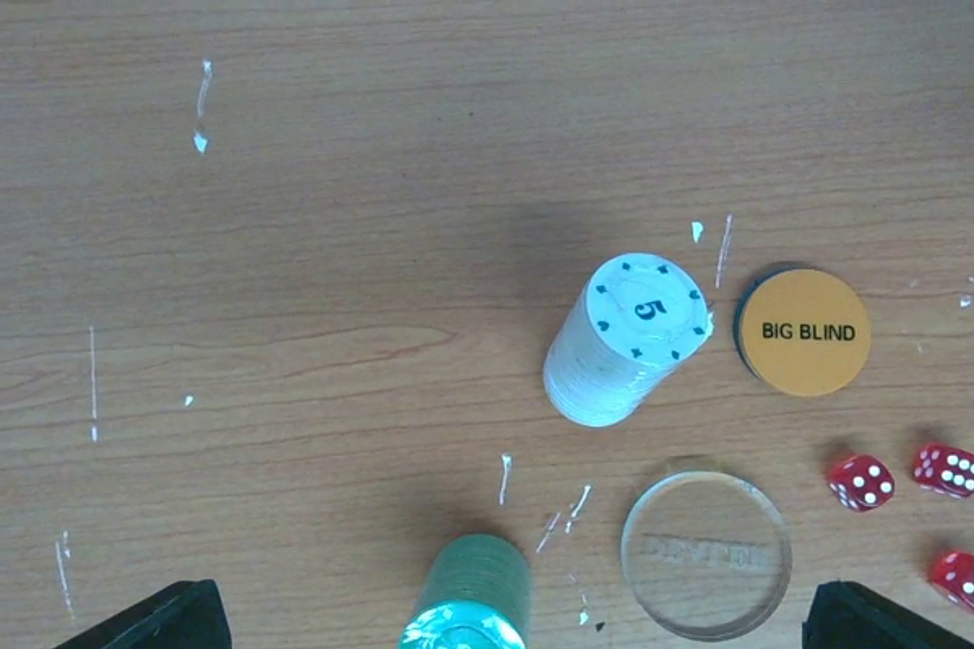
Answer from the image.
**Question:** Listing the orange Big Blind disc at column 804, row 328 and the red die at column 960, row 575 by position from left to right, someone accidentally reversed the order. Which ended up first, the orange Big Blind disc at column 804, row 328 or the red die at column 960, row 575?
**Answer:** The red die

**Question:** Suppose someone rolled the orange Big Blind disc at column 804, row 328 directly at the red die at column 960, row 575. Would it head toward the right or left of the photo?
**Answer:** Right

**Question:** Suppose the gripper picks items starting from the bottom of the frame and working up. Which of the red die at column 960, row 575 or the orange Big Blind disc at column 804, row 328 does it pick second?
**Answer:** The orange Big Blind disc

